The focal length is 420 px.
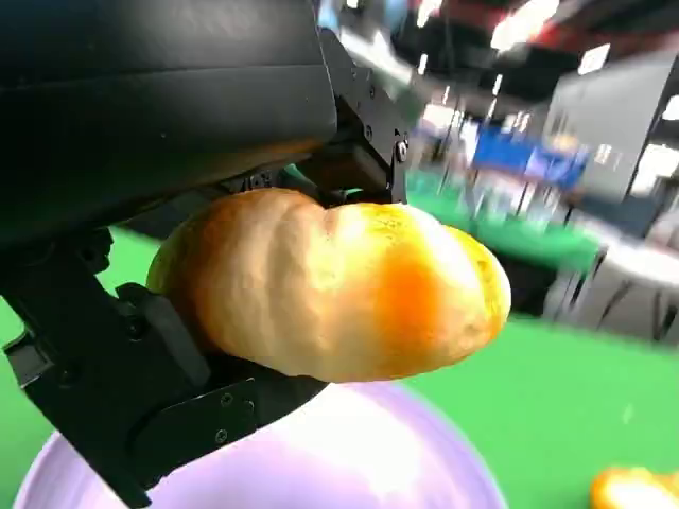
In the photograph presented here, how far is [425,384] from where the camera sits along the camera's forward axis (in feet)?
1.037

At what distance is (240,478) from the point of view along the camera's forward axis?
7.53 inches

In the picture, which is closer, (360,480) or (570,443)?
(360,480)

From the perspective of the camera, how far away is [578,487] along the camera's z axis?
9.40 inches

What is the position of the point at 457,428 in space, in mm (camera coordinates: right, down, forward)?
(73, 113, 270)

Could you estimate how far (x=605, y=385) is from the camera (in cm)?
38.4

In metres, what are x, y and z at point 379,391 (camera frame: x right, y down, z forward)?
(0.022, 0.087, 0.268)

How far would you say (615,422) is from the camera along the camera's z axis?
0.321m

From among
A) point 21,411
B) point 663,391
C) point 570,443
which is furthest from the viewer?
point 663,391

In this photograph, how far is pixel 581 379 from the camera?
0.386m

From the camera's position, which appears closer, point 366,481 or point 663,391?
point 366,481

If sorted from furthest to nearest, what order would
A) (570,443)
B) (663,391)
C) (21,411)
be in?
(663,391), (570,443), (21,411)

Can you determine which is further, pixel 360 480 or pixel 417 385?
pixel 417 385

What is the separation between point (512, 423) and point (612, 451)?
0.068m

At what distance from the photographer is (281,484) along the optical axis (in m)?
0.193

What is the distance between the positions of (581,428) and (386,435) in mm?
163

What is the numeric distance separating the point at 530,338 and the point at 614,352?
108 millimetres

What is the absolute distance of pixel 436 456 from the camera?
22.4cm

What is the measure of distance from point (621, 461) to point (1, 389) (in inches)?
14.45

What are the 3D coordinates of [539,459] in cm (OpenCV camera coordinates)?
(12.0, 12.7, 25.6)

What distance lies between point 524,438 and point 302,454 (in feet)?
0.506

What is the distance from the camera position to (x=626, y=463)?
0.270m

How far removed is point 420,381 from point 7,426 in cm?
25.0
